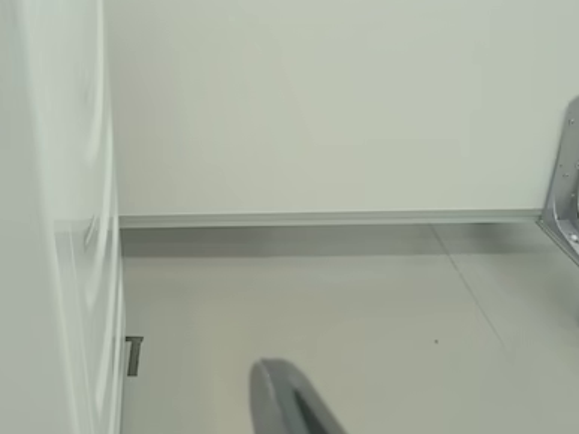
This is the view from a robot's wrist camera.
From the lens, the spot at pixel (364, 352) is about 88.0 cm away.
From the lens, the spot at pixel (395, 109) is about 98.5 cm away.
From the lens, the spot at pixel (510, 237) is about 116.6 cm away.
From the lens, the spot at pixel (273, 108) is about 95.8 cm away.
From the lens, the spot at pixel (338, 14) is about 93.0 cm away.
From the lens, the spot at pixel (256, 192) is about 99.8 cm away.
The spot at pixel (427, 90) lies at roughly 98.1 cm from the camera.
